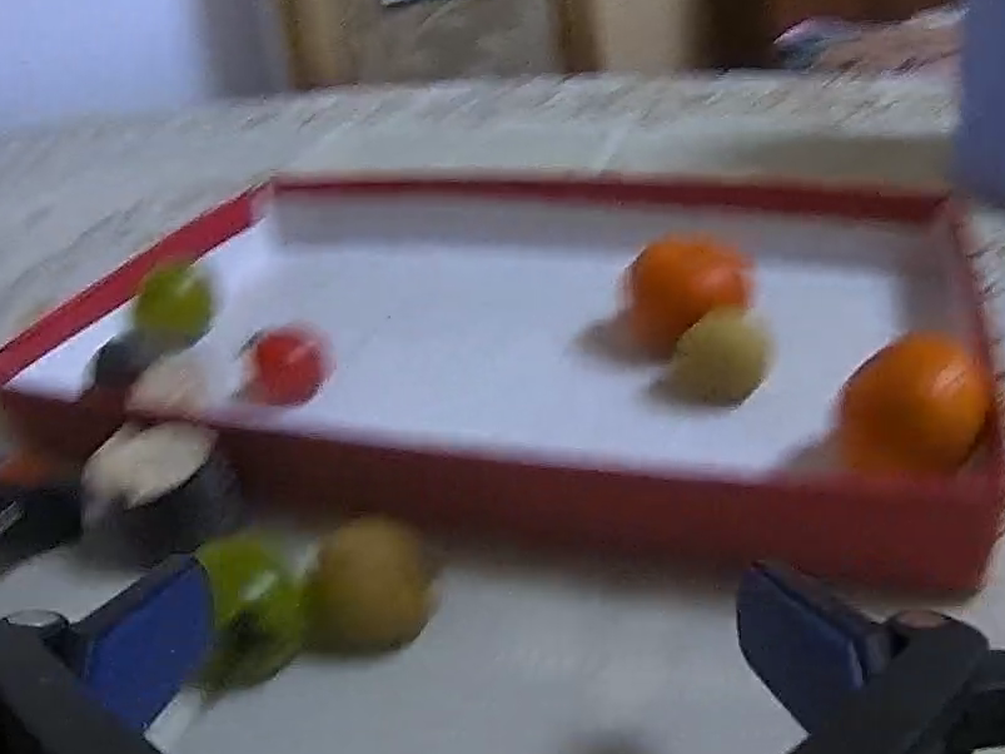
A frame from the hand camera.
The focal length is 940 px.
Query: The small orange seen at (914, 410): which way does the yellow-green round fruit seen at (720, 365) have to move to get there, right or left?
Result: right
Query: Is the small red tomato seen at (288, 358) narrow enough relative to a 1 cm gripper opening? True or false?
Result: false
Query: To put the small red tomato seen at (288, 358) where the yellow-green round fruit seen at (720, 365) is, should it go right or left in the photo?
Result: right
Query: Does the yellow-green round fruit seen at (720, 365) come in narrower than 1.6 cm? True or false?
Result: false
Query: Hey, can you tell me whether the small red tomato seen at (288, 358) is closer to the camera or farther from it than the small orange seen at (914, 410)?
Result: farther
